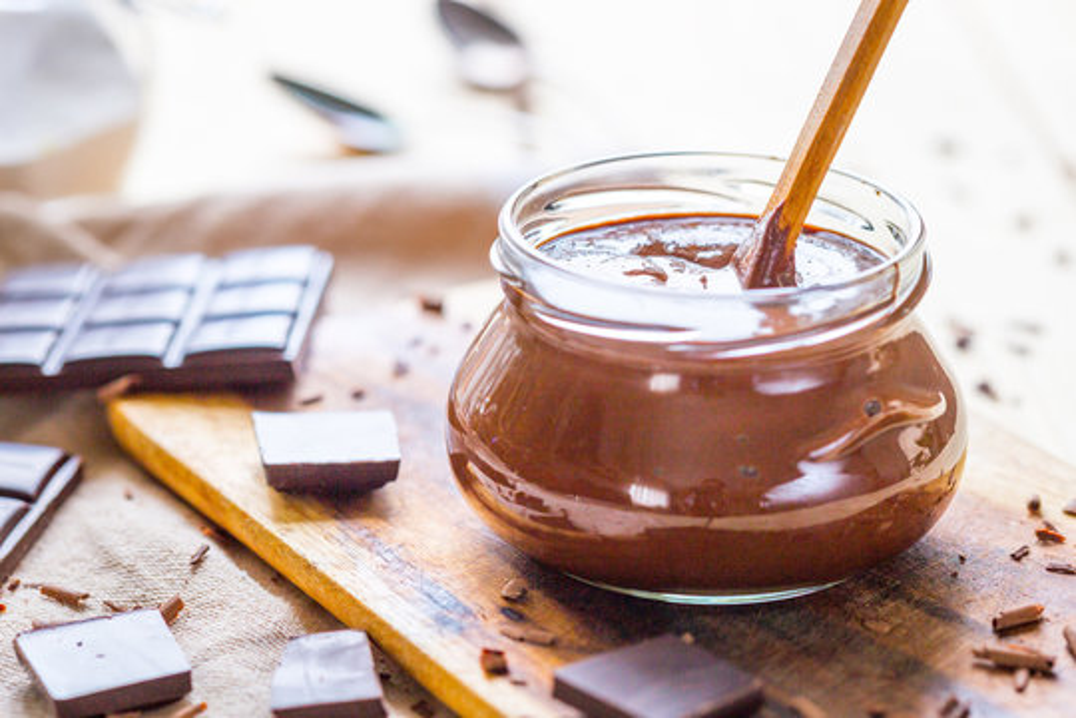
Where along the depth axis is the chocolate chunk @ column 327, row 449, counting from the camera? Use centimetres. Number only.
38.5

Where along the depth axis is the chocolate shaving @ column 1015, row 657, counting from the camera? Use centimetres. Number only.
32.9

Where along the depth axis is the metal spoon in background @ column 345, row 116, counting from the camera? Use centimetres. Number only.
65.3

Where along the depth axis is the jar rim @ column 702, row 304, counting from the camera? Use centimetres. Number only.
32.3

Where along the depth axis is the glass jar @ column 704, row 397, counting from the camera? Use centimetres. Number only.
32.5

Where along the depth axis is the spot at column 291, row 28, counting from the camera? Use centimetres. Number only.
81.6

